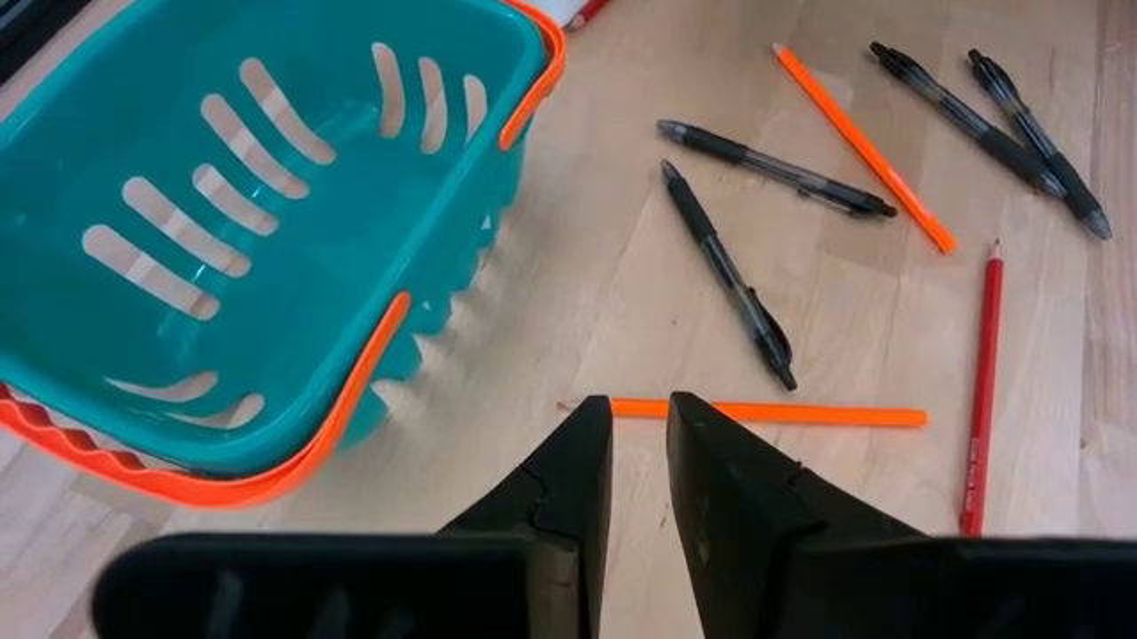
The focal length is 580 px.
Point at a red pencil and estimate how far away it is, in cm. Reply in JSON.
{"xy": [992, 290], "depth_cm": 29.6}
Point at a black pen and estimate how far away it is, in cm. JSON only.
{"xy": [764, 329], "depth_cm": 28.2}
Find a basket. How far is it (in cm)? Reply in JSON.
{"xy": [262, 149], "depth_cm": 29.9}
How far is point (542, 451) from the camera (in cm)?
8.1
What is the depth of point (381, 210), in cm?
31.1
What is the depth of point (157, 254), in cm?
26.6
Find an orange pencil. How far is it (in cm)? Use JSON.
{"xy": [942, 236], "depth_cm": 30.6}
